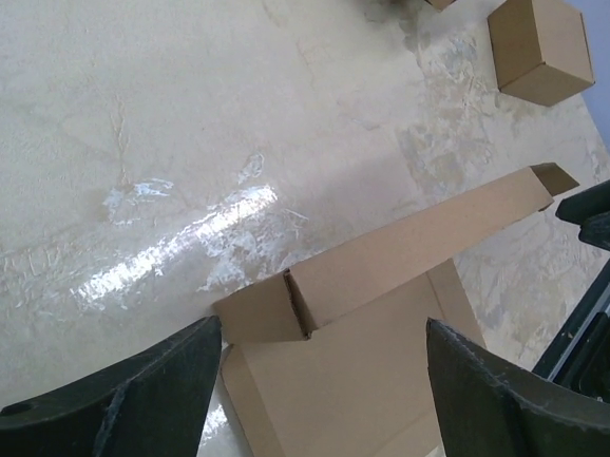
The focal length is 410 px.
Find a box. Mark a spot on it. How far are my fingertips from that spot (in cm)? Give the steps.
Where the fingertips would meet: at (321, 324), depth ~ 14.8 cm
Box: at (538, 36), depth ~ 45.8 cm
Forward = object depth - fingertip depth = 45.8 - 14.8 = 31.0 cm
Right of the fingertips ~ 22.7 cm
Down from the fingertips ~ -27.2 cm
Straight-line distance = sqrt(forward**2 + right**2 + down**2) = sqrt(31.0**2 + 22.7**2 + (-27.2)**2) = 47.1 cm
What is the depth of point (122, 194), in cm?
26.8
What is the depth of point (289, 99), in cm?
34.6
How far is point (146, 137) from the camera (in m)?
0.281
